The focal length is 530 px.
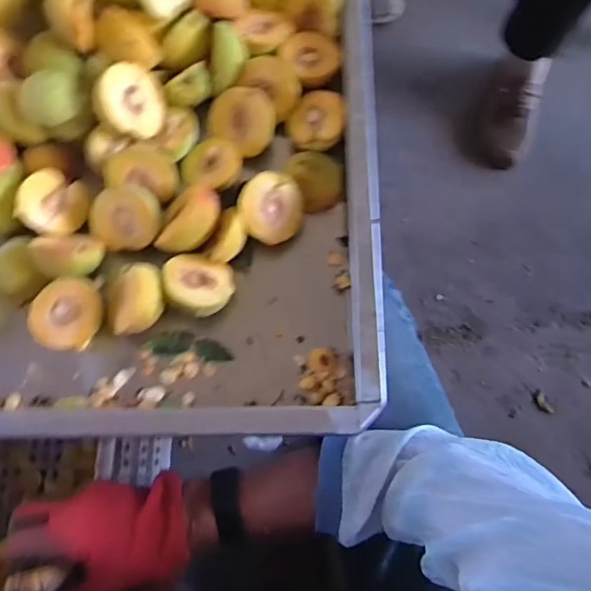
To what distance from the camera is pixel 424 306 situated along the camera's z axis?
0.884 metres

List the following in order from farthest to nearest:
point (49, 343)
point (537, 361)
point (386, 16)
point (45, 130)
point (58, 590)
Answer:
point (386, 16), point (537, 361), point (45, 130), point (49, 343), point (58, 590)

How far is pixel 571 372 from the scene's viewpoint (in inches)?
32.92

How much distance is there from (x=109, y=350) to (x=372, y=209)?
270mm

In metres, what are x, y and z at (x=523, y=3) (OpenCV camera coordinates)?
(0.351, -0.449, 0.815)

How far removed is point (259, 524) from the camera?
1.449ft

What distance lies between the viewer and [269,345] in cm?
48.2

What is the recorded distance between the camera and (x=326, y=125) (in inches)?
20.11

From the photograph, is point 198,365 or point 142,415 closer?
point 142,415

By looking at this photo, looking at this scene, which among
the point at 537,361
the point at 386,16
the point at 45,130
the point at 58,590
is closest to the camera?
the point at 58,590

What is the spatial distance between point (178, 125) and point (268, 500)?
36.0 cm

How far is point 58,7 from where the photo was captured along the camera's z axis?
477 mm

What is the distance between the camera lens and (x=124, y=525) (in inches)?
16.81

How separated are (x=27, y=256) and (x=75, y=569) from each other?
0.263 meters

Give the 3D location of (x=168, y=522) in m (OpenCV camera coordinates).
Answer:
(-0.105, 0.187, 0.435)

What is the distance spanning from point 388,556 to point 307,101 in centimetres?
44.5

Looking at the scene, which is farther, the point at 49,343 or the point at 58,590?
the point at 49,343

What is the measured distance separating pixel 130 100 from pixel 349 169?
213 millimetres

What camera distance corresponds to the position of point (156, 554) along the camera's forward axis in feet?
1.404

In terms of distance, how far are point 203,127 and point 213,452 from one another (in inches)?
19.85

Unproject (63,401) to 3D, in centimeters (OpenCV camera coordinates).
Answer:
(-20.2, 9.2, 46.0)

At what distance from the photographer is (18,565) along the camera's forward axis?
1.299ft

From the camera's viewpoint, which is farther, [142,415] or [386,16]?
[386,16]
